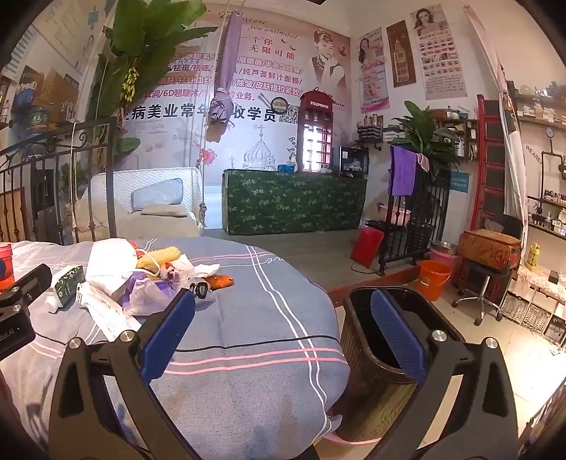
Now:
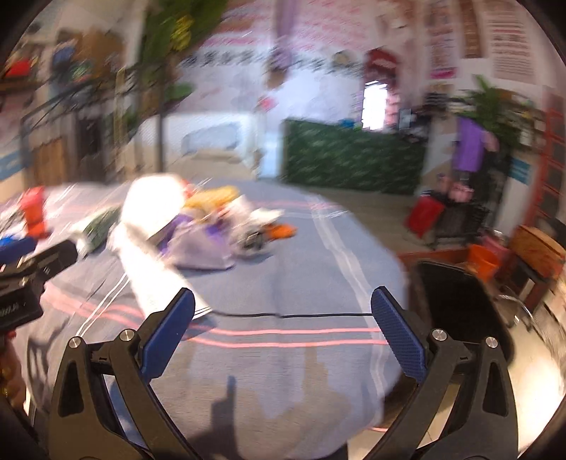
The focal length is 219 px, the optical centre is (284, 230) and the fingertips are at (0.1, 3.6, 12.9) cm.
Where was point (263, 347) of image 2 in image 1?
[213, 371]
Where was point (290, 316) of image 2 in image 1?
[233, 346]
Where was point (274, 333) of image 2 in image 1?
[221, 360]
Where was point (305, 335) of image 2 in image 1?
[247, 359]
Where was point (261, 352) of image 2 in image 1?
[212, 375]
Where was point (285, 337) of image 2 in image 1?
[230, 362]
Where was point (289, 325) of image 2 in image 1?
[232, 353]
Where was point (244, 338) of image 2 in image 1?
[198, 366]
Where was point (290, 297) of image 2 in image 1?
[232, 332]
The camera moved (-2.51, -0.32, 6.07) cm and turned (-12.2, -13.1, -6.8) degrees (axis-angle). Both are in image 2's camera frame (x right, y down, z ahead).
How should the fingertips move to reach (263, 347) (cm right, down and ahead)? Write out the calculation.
Match in image 1: (213, 371)
Lens distortion: too large to triangulate
Depth ~ 17.2 cm
Right of the camera ~ -1.9 cm
Down from the camera ~ 10.3 cm
Offset = (right, down, depth) - fingertips = (-1.9, 10.3, 17.2) - (0.1, 3.6, 12.9) = (-2.0, 6.7, 4.3) cm
Between the fingers? no
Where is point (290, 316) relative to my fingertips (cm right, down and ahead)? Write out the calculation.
Match in image 1: (233, 346)
Lens distortion: too large to triangulate
Depth ~ 20.9 cm
Right of the camera ~ 0.6 cm
Down from the camera ~ 8.7 cm
Offset = (right, down, depth) - fingertips = (0.6, 8.7, 20.9) - (0.1, 3.6, 12.9) = (0.5, 5.1, 8.0) cm
Between the fingers? no
